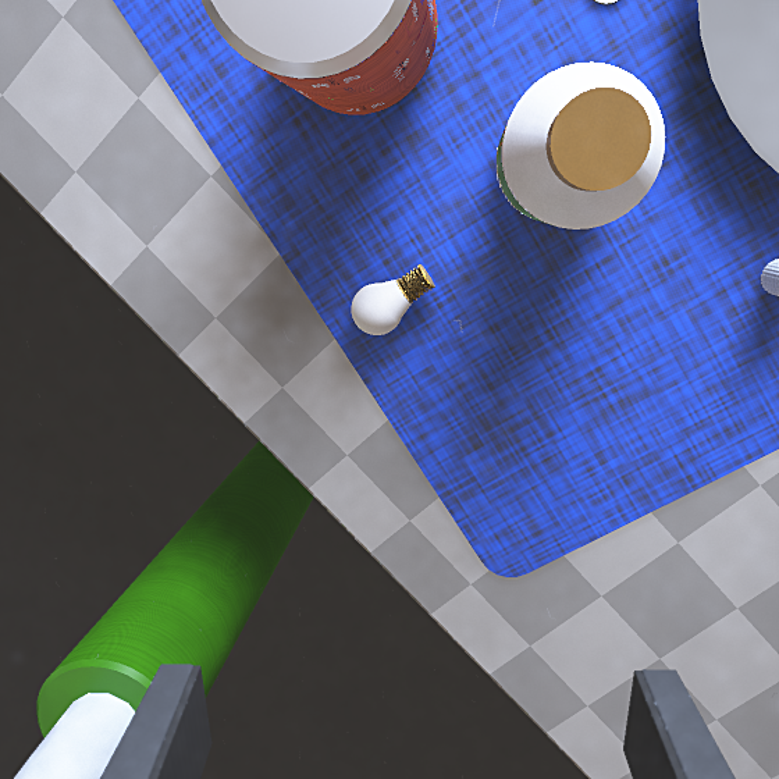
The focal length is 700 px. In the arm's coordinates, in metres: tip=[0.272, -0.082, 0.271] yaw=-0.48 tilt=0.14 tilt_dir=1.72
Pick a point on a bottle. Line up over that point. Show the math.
Bottle: at (580, 146)
Going straight down, the gripper lands at: (452, 382)
Gap right in the picture: about 0.042 m
Gap up in the picture: about 0.106 m
Picture right, in the arm's axes = (cos(yaw), sin(yaw)) = (cos(-0.48), sin(-0.48)) = (0.887, -0.462)
Picture up, in the arm's axes = (-sin(yaw), cos(yaw)) = (0.462, 0.887)
Move = gap right * picture right + gap up * picture up = 0.042 * (0.887, -0.462) + 0.106 * (0.462, 0.887) = (0.086, 0.075) m
Goal = tip + move = (0.272, -0.082) + (0.086, 0.075) = (0.358, -0.007) m
Distance to move = sqrt(0.086^2 + 0.075^2) = 0.114 m
Lined up already (within 0.02 m)? 0.114 >= 0.02, so no
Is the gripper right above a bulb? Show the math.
Bulb: at (388, 301)
Going straight down, the gripper lands at: (452, 382)
Gap right in the picture: about -0.029 m
Gap up in the picture: about 0.046 m
Picture right, in the arm's axes = (cos(yaw), sin(yaw)) = (cos(-0.48), sin(-0.48)) = (0.887, -0.462)
Picture up, in the arm's axes = (-sin(yaw), cos(yaw)) = (0.462, 0.887)
Move = gap right * picture right + gap up * picture up = -0.029 * (0.887, -0.462) + 0.046 * (0.462, 0.887) = (-0.004, 0.054) m
Goal = tip + move = (0.272, -0.082) + (-0.004, 0.054) = (0.268, -0.028) m
Distance to move = sqrt((-0.004)^2 + 0.054^2) = 0.054 m
Lined up (within 0.02 m)? 0.054 >= 0.02, so no
